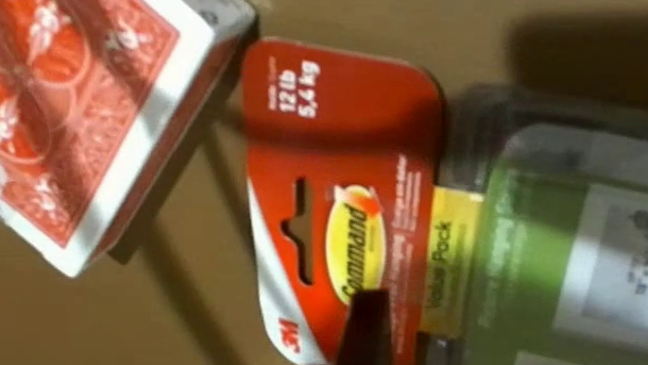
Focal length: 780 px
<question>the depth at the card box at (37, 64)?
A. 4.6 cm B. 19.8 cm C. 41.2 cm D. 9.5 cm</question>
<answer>B</answer>
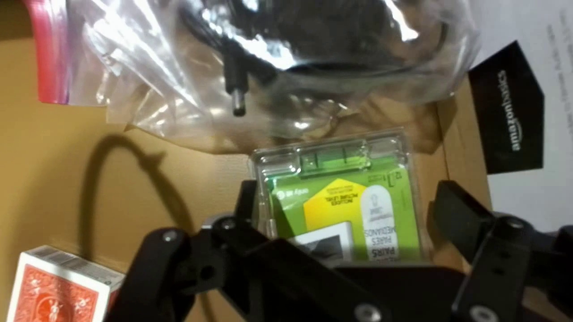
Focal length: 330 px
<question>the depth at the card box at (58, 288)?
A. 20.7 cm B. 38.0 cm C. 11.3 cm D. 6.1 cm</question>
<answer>A</answer>
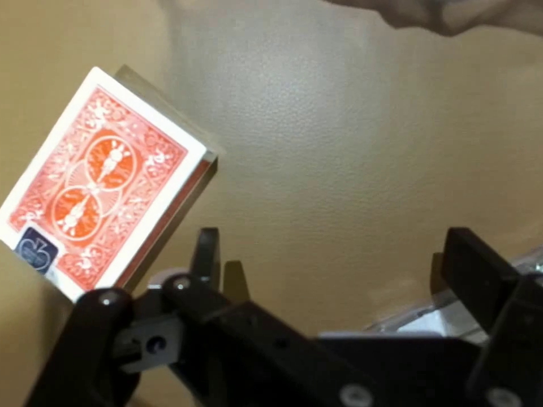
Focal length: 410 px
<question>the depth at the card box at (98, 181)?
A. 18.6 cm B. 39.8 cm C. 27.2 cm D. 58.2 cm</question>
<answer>A</answer>
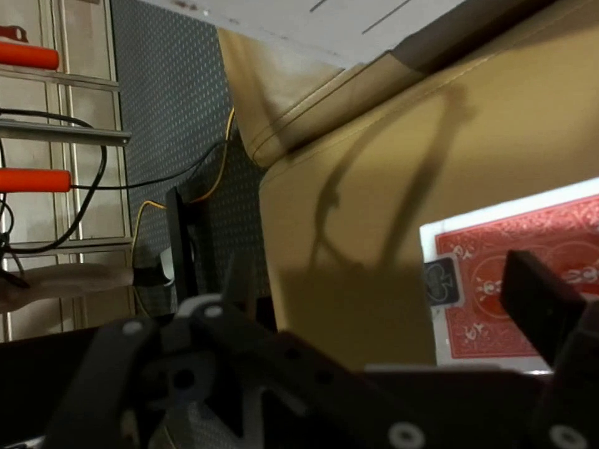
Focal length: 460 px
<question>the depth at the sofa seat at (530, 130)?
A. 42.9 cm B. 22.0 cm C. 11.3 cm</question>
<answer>B</answer>
